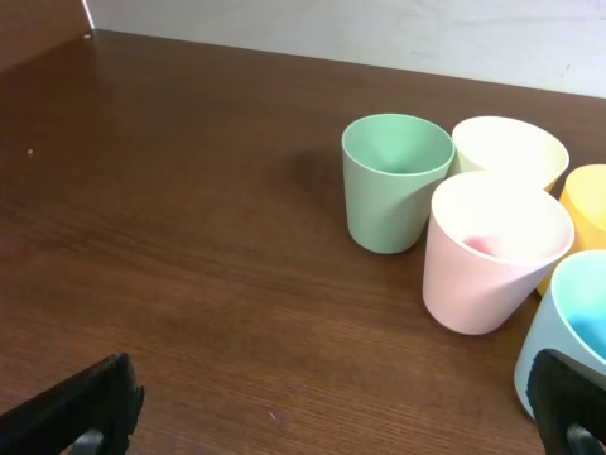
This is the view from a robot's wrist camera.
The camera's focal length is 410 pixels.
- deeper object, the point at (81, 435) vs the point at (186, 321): the point at (186, 321)
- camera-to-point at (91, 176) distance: 0.39 metres
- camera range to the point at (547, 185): 0.26 metres
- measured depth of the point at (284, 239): 0.33 metres
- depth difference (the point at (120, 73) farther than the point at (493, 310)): 0.32 metres
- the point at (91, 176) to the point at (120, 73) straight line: 0.22 metres
